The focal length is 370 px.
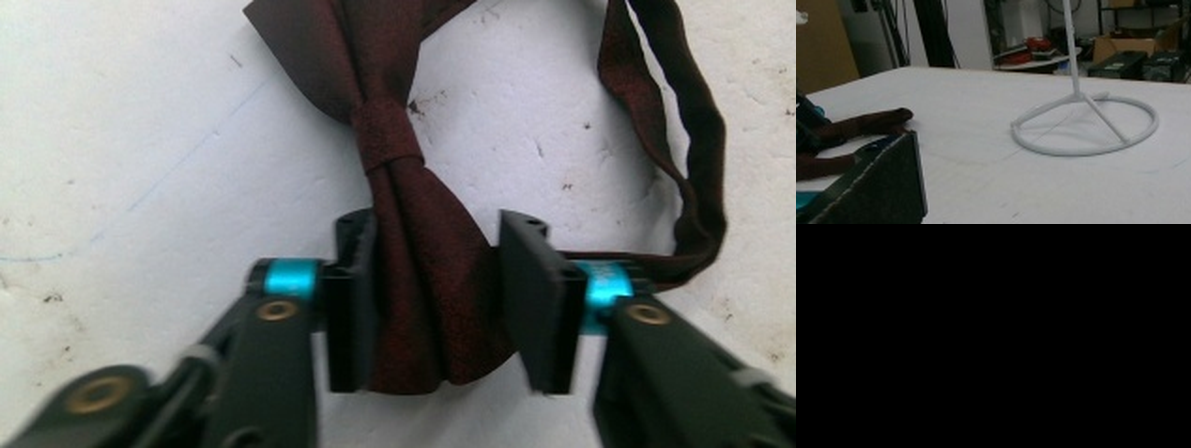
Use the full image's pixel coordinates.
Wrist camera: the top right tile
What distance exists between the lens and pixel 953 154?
0.330m

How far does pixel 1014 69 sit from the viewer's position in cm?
325.6

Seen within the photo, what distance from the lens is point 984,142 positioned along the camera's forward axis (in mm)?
342

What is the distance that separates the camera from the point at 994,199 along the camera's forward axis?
0.249 meters

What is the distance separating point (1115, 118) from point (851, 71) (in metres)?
1.992

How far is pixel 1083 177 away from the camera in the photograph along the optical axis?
252 mm

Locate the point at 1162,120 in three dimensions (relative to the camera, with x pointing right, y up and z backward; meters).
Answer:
(0.156, -0.007, -0.318)

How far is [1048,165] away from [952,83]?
0.322m

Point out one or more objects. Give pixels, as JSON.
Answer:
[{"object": "bow tie", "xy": [859, 127]}]

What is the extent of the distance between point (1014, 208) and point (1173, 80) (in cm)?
175.2

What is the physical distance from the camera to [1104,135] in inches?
12.23

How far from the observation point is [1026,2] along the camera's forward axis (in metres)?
3.385

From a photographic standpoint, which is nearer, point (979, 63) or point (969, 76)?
point (969, 76)

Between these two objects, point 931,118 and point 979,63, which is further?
point 979,63

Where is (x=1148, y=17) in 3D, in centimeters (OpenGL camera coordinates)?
(137.0, 84.6, -312.2)

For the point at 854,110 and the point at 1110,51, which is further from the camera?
the point at 1110,51

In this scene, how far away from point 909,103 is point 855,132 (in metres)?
0.116

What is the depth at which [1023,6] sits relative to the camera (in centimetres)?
337.5
